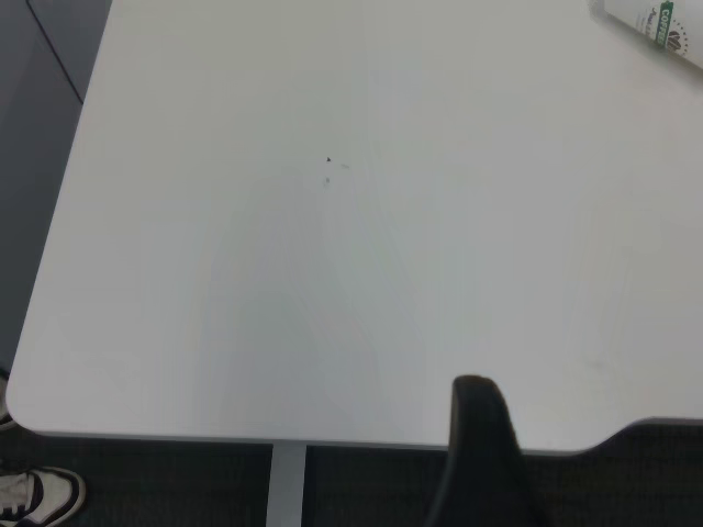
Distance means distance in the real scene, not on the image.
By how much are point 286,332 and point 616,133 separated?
0.329 meters

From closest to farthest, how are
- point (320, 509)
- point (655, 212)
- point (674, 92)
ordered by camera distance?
1. point (655, 212)
2. point (674, 92)
3. point (320, 509)

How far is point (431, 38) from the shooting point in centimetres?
63.0

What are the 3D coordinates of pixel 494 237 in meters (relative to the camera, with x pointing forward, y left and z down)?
(0.530, -0.107, -0.027)

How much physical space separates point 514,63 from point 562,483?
884 mm

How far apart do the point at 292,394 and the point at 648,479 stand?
3.297 ft

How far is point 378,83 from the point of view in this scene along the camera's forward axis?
0.605 metres

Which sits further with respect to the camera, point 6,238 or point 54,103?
point 54,103

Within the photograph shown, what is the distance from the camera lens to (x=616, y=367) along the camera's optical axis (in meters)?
0.481

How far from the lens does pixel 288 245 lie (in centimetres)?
52.9

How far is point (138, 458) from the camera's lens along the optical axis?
1.314 m

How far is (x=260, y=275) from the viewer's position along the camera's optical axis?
517 millimetres

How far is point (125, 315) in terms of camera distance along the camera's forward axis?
1.654 feet

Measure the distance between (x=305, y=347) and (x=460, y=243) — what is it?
147 mm

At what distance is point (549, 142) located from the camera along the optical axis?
1.882ft

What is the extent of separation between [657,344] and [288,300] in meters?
0.271

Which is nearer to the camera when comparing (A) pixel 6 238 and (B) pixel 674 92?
(B) pixel 674 92

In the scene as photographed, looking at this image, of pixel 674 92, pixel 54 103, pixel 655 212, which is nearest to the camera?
pixel 655 212

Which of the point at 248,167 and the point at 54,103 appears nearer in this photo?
the point at 248,167

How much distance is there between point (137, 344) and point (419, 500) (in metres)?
0.897

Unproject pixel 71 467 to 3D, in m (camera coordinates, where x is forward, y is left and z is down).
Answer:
(1.306, 0.551, 0.377)

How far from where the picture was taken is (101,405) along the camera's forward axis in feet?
1.552

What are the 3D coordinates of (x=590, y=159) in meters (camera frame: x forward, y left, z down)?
(0.565, -0.193, -0.094)
